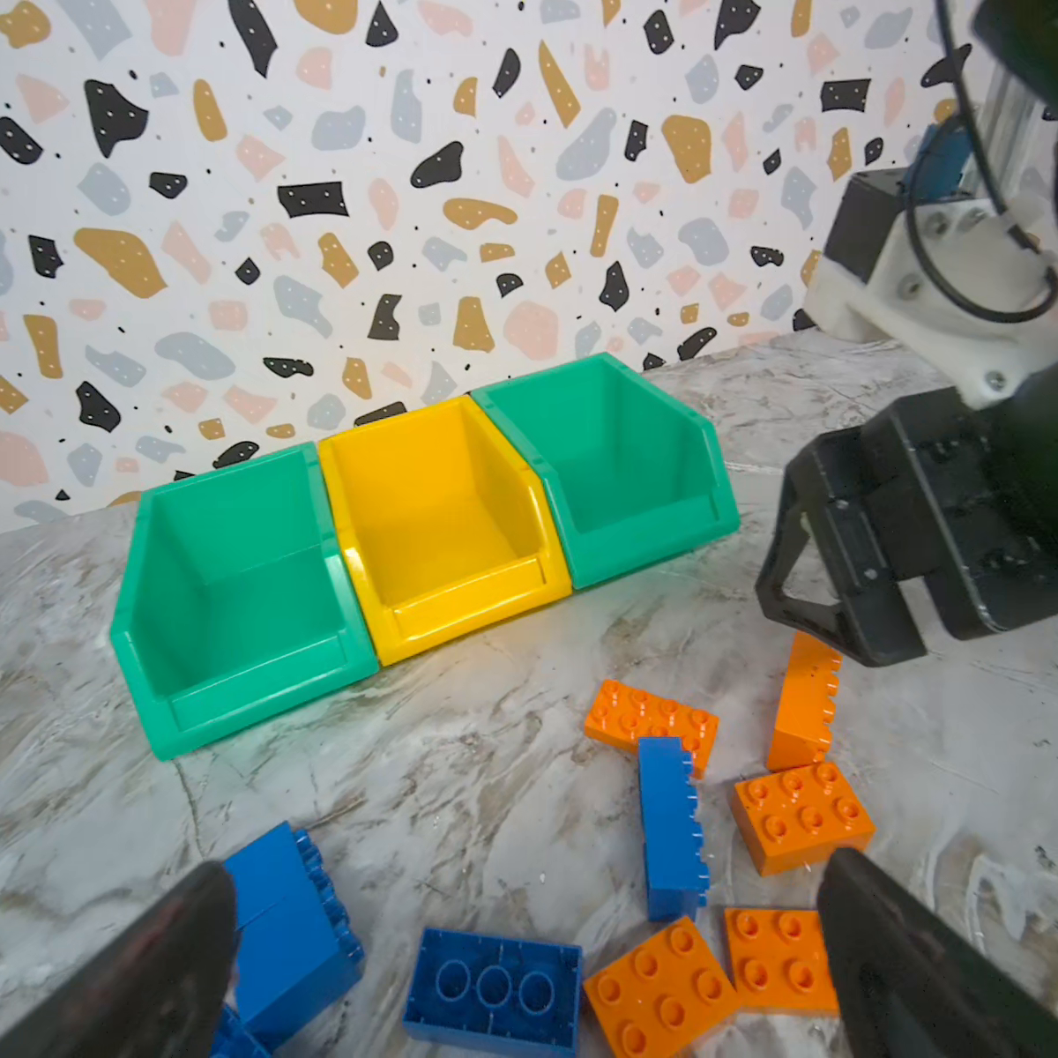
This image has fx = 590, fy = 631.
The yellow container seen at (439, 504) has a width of 0.121 meters.
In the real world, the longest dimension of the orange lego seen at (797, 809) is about 0.051 meters.
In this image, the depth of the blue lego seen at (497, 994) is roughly 0.224 meters.
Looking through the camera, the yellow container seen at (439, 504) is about 0.483 meters away.
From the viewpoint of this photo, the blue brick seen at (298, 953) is 0.223 meters away.
